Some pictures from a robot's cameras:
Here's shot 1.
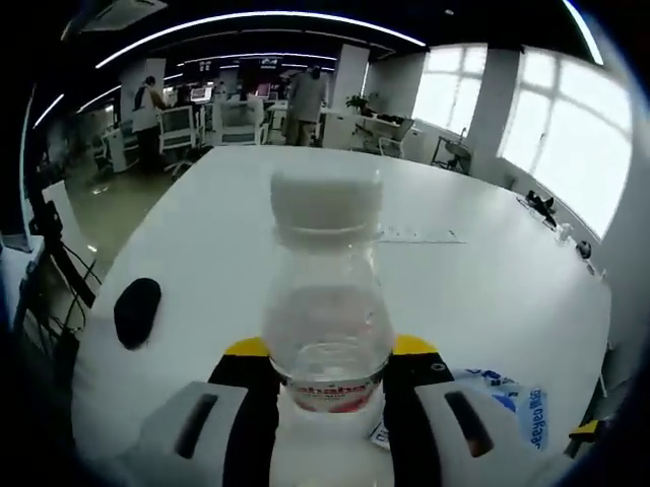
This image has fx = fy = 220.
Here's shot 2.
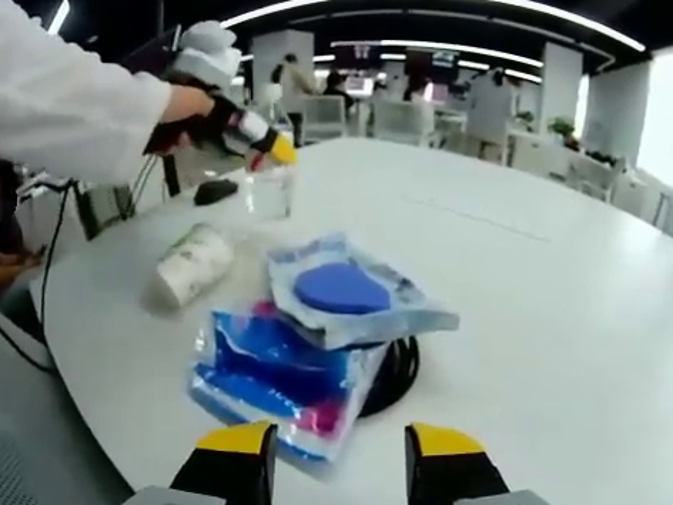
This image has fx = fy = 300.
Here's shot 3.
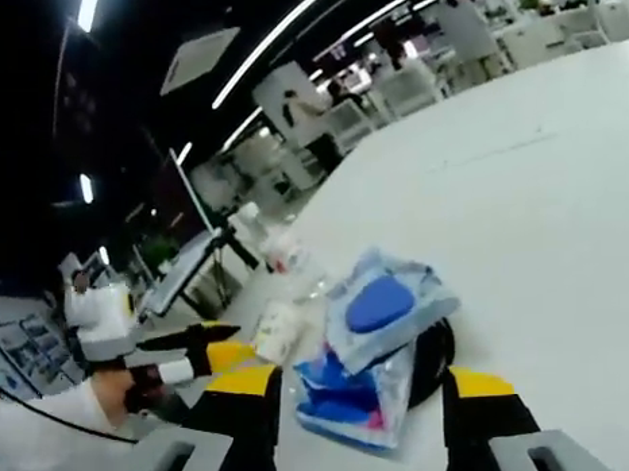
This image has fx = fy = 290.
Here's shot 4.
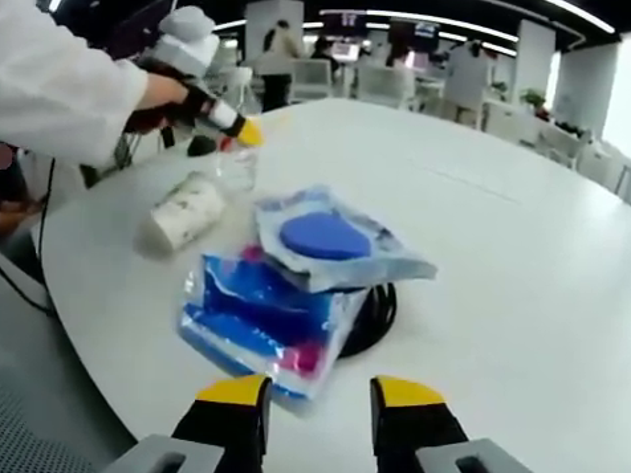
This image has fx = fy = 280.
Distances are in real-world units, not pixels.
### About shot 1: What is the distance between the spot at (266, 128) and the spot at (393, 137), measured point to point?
about 1.83 m

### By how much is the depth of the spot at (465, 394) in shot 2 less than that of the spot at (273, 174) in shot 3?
4.51 m

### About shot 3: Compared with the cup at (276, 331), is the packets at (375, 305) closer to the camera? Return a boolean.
true

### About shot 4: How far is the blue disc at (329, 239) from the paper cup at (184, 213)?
about 0.15 m

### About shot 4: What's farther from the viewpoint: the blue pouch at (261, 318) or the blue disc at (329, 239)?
the blue disc

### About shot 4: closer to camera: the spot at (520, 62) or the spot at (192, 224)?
the spot at (192, 224)

